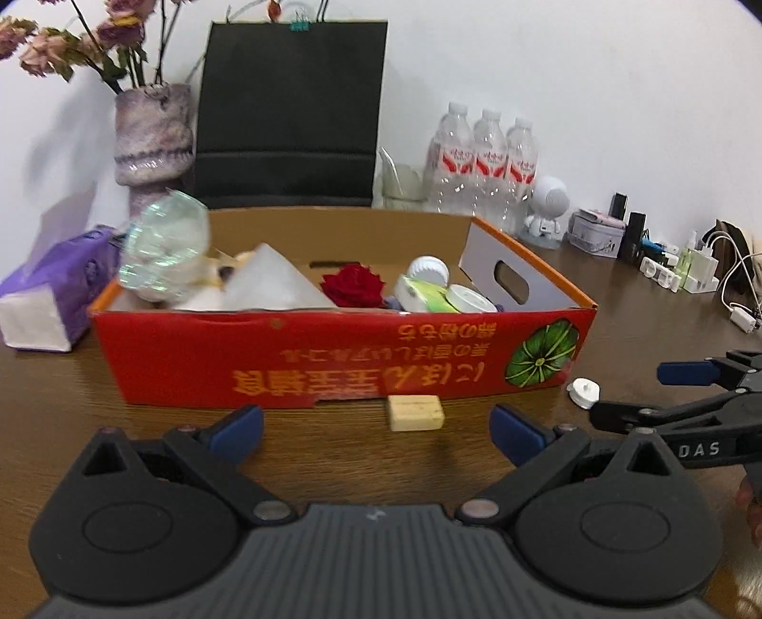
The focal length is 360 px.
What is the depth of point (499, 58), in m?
0.481
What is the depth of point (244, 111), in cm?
39.5
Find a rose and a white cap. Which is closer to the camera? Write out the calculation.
Rose: pixel (353, 286), depth ~ 30.5 cm
White cap: pixel (429, 269), depth ~ 34.2 cm
Depths: 30.5 < 34.2
Closer: rose
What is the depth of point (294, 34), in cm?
35.9
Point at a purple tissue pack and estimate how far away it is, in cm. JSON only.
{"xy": [83, 265], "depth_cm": 24.1}
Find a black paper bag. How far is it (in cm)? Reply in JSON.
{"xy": [289, 104], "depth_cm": 40.3}
